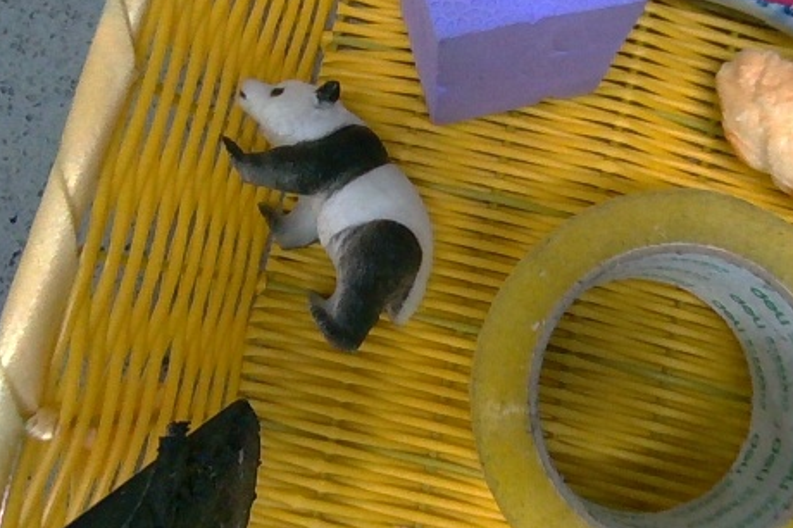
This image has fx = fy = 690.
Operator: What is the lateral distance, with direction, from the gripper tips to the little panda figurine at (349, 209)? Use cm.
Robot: left 4.6
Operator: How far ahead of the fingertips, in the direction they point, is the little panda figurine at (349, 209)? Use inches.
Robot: 3.9
